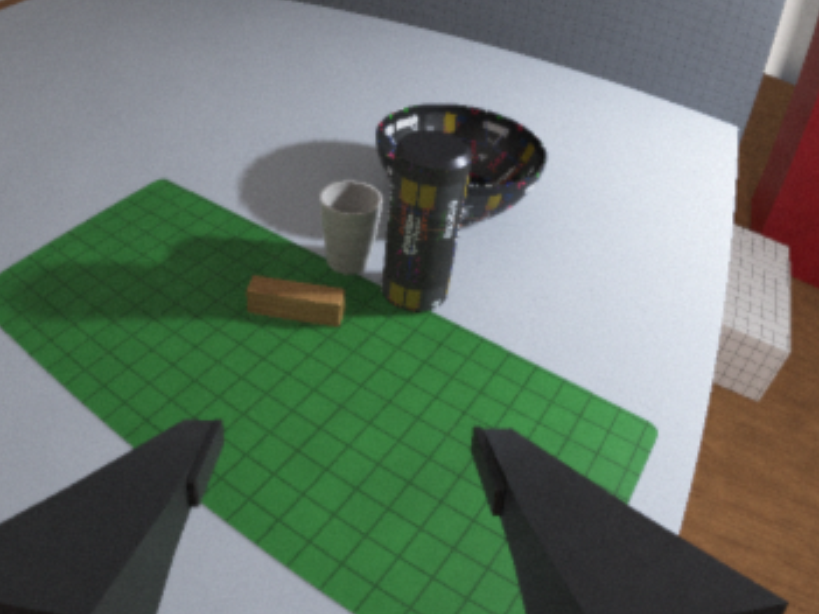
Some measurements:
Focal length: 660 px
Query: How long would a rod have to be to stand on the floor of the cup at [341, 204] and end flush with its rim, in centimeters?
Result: 6.0 cm
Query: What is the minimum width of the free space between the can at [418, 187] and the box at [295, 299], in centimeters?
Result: 3.4 cm
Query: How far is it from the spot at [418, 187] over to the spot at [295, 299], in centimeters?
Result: 12.4 cm
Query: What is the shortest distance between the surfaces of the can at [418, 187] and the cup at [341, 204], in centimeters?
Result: 1.4 cm
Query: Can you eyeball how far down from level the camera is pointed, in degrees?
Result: 42 deg
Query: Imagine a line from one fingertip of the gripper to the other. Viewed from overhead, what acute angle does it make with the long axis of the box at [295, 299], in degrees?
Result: 9 deg
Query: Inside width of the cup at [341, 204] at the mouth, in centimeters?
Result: 4.4 cm
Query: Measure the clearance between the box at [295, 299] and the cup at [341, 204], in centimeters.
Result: 4.1 cm
